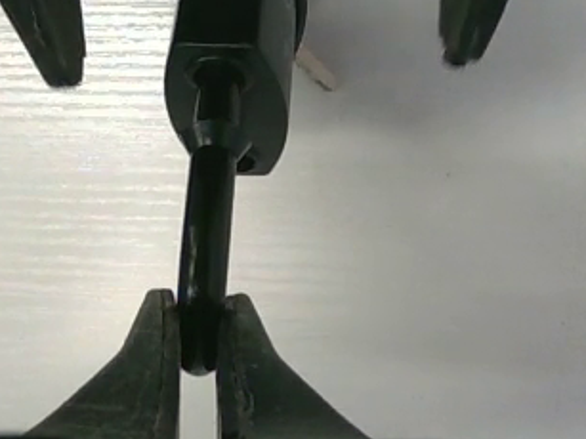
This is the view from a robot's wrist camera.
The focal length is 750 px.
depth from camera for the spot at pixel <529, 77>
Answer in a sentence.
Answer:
The depth of the spot at pixel <529, 77> is 0.212 metres.
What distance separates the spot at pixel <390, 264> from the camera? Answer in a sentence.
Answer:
The camera sees the spot at pixel <390, 264> at a depth of 0.229 metres.
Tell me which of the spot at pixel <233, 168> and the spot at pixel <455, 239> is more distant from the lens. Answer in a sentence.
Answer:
Given the spot at pixel <233, 168> and the spot at pixel <455, 239>, the farther one from the lens is the spot at pixel <455, 239>.
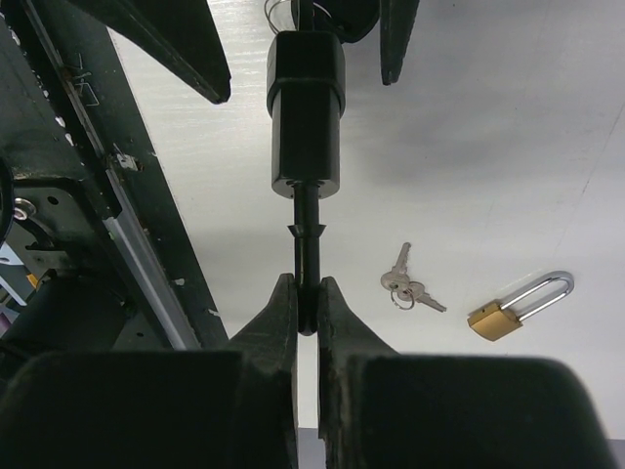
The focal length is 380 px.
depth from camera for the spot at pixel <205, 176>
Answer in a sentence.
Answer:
The depth of the spot at pixel <205, 176> is 0.224 metres.
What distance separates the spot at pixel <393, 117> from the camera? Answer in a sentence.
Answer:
The camera sees the spot at pixel <393, 117> at a depth of 0.191 metres.
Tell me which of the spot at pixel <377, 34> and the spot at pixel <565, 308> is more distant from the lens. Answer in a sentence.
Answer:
Given the spot at pixel <377, 34> and the spot at pixel <565, 308>, the farther one from the lens is the spot at pixel <565, 308>.
